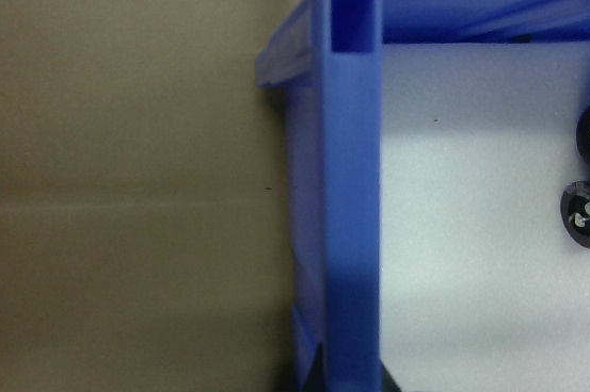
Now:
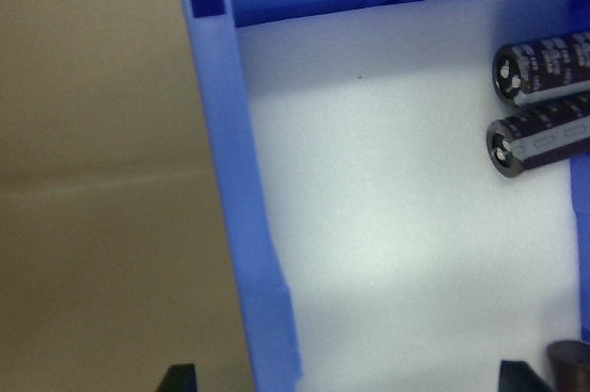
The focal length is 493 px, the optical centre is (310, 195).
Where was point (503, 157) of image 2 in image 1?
[582, 223]
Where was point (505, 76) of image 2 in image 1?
out of view
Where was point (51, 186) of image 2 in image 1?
[51, 202]
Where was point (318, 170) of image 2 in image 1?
hidden
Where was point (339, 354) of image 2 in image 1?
out of view
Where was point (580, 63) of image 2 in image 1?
out of view
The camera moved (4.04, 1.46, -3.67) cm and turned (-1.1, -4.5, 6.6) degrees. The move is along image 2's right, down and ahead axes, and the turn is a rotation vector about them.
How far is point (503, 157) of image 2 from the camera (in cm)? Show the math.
Match in image 1: (582, 223)
Lens distortion: small
With the camera's turn undone = (582, 223) rotated by (1.1, 4.5, -6.6) degrees = (636, 179)
Shift in x = 636 − 503 = 133 px
Pixels from centre = 636 − 310 = 326 px
Depth = (focal length × move right − pixels from centre × move ahead) / shift = (493 × 4.04 − 326 × (-3.67)) / 133 = (1991.72 − (-1196.42)) / 133 = 3188.14 / 133 = 24.0 cm
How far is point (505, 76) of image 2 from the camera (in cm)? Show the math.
Match in image 1: out of view, so can't triangulate
Estimated depth ≈ 23.5 cm
